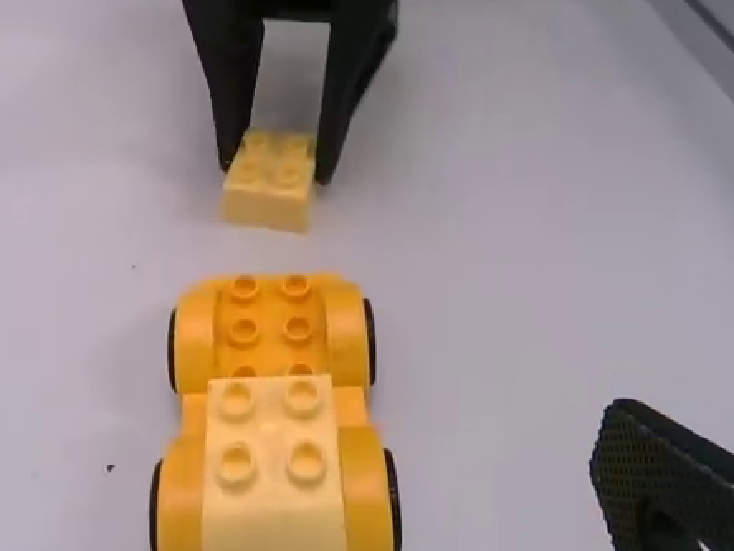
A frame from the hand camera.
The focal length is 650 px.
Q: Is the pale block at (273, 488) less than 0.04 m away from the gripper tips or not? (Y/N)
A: N
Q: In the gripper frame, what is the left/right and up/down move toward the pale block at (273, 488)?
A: left by 0.003 m and down by 0.049 m
